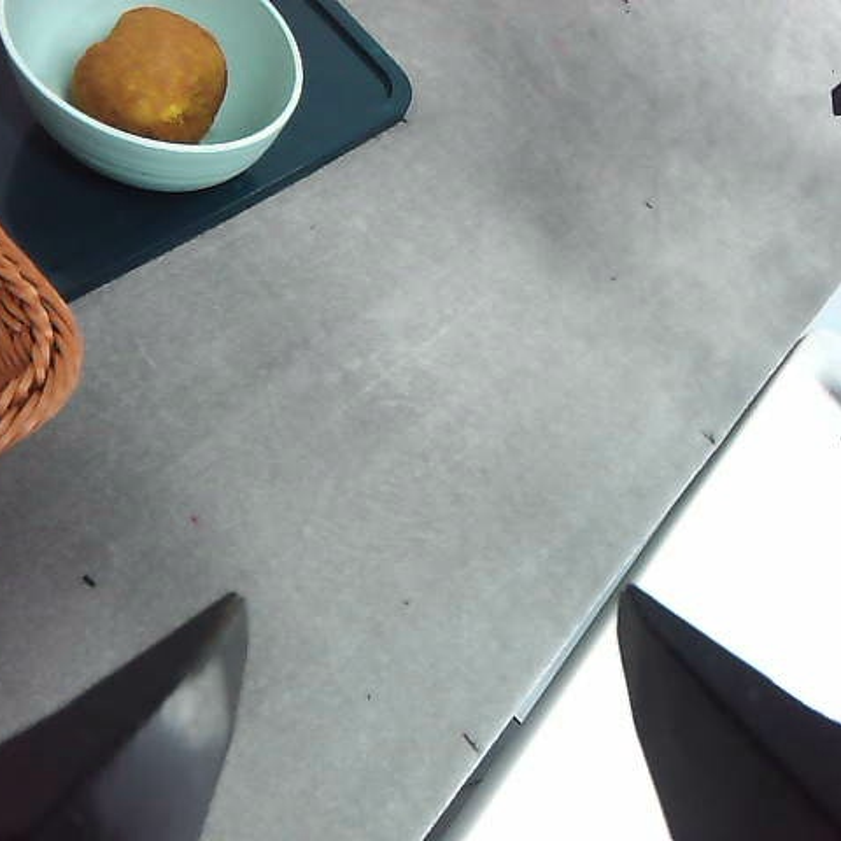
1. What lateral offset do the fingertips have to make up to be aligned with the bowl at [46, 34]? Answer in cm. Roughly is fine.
17 cm to the left
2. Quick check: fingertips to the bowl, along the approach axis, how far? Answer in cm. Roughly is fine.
~27 cm
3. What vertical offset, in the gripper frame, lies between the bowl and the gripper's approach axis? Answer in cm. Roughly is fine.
11 cm up
